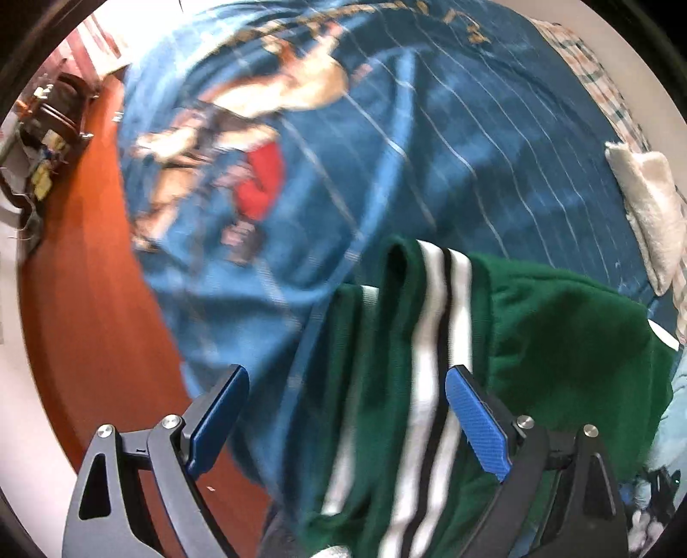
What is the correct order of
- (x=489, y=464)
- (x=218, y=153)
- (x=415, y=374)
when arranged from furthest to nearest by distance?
1. (x=218, y=153)
2. (x=415, y=374)
3. (x=489, y=464)

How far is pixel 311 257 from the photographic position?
168mm

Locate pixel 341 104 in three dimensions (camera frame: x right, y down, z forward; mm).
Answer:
(-3, -164, 189)

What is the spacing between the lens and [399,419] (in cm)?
12.7

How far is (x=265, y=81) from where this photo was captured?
18.2cm

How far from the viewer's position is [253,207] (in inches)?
6.70

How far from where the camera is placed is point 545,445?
0.051 metres

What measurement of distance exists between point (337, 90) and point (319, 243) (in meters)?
0.156

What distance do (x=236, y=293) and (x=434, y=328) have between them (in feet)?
0.412

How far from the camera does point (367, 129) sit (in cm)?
18.8

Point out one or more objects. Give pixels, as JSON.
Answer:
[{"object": "white fluffy towel", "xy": [649, 206]}]

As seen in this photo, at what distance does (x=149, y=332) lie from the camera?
1.963 ft

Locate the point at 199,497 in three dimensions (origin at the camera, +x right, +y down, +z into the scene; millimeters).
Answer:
(-35, 49, 41)

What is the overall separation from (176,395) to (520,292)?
0.799 m

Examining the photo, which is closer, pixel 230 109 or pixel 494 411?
pixel 494 411

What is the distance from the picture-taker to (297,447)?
6.18 inches

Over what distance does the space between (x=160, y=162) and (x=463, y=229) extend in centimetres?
26.6

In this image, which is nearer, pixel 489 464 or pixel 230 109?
pixel 489 464
